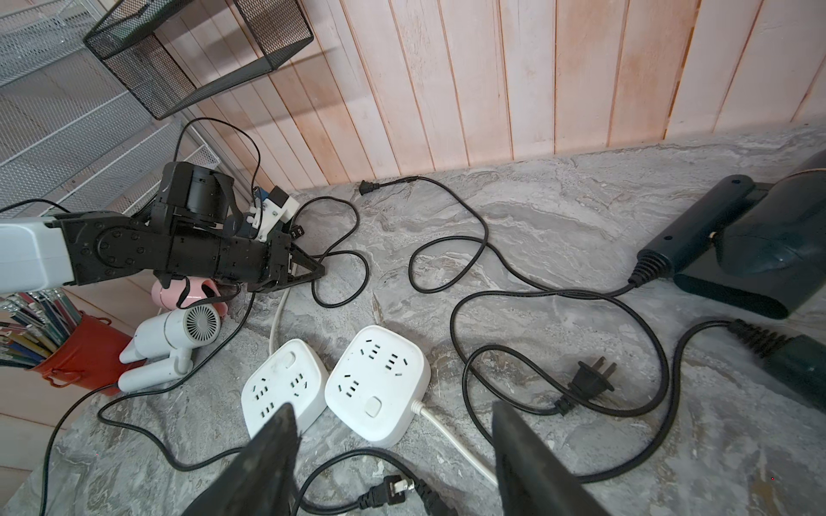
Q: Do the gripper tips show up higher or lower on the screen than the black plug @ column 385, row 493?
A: Higher.
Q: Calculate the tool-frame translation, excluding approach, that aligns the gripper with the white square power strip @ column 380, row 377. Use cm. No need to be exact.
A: Left by 2 cm, down by 16 cm.
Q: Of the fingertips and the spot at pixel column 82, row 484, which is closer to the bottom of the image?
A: The spot at pixel column 82, row 484.
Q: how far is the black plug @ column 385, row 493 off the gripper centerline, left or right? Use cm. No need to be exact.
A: Left by 1 cm.
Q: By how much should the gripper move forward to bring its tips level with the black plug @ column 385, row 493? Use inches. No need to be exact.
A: About 3 in.
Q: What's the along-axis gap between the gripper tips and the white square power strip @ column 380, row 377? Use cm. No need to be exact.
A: About 16 cm.
